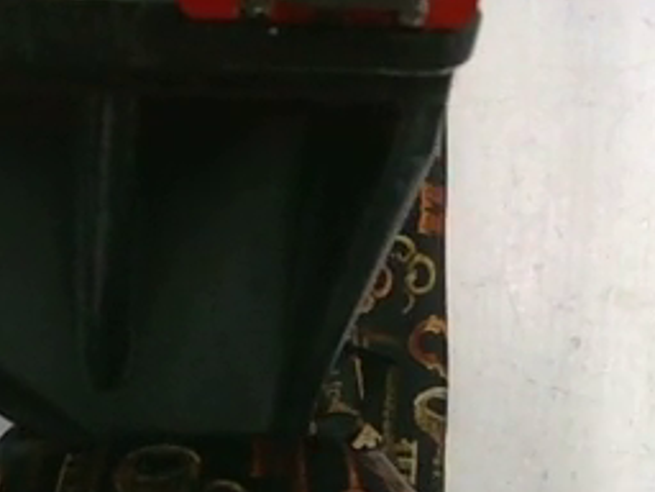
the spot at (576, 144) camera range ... 18.7 cm
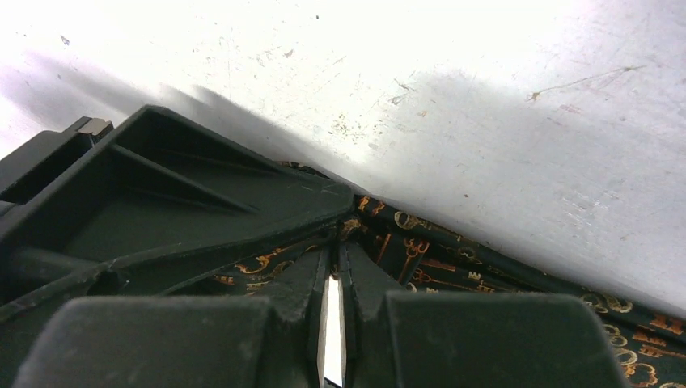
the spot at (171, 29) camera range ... 12.4 cm
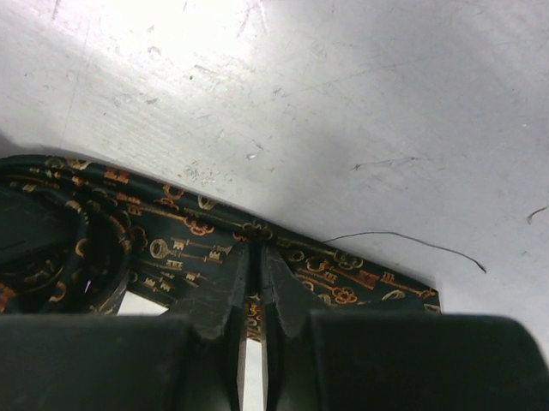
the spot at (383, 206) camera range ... 13.7 cm
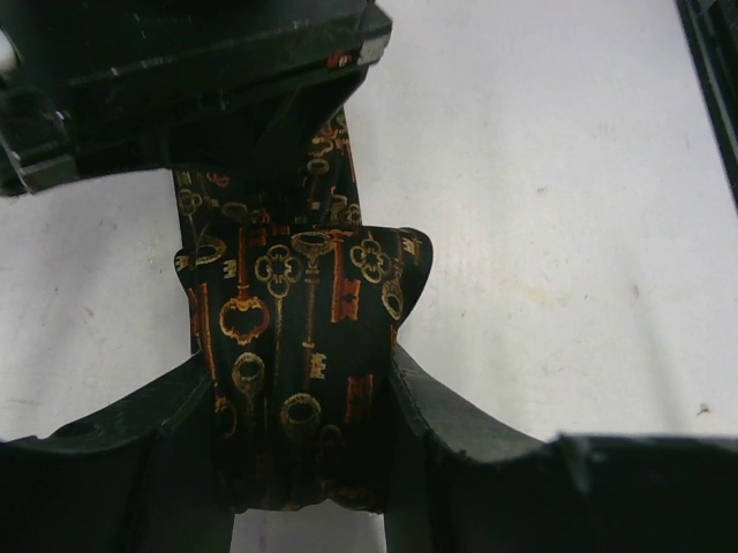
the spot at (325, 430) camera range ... 10.0 cm
